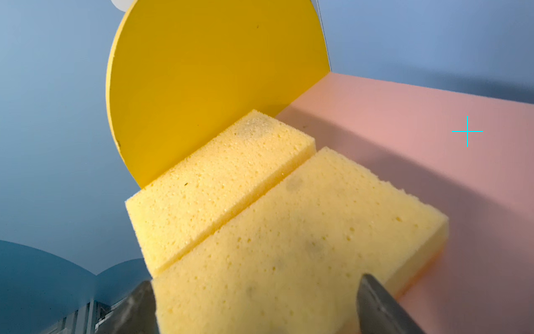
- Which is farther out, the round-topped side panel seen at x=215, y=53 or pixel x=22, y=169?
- Pixel x=22, y=169
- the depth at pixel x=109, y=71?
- 16.0 centimeters
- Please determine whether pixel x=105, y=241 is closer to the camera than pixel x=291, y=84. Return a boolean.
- False
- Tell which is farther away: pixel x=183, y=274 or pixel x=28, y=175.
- Pixel x=28, y=175
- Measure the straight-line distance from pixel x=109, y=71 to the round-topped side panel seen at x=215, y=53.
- 7.1 centimeters
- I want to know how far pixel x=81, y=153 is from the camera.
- 54.5 centimeters
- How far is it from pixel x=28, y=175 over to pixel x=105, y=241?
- 21.3 centimeters
